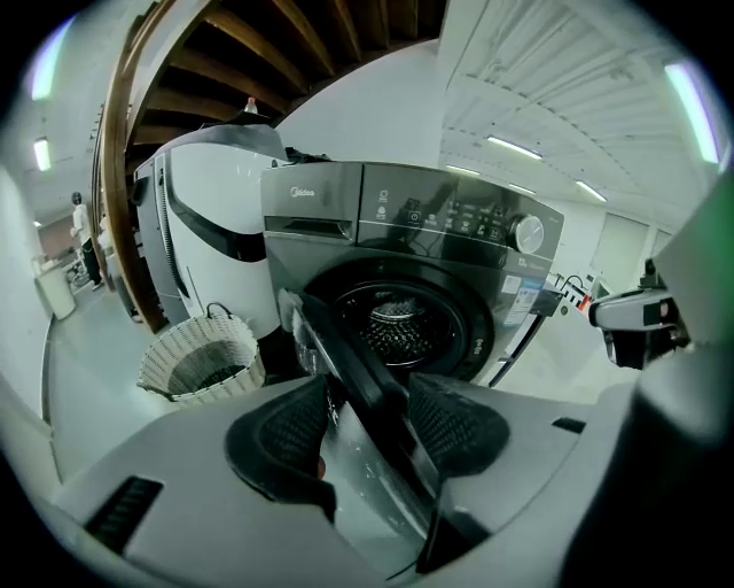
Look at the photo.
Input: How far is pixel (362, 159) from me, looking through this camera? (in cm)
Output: Pixel (362, 159) sits about 143.3 centimeters away.
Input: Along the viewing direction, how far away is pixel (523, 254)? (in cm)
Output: 25.5 centimeters.
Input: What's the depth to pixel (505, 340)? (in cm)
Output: Its depth is about 35.5 centimeters.
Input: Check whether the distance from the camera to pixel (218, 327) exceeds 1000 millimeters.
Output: No.
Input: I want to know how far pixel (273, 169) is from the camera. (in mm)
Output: Close to 264 millimeters.
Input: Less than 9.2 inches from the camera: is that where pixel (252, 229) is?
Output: No.
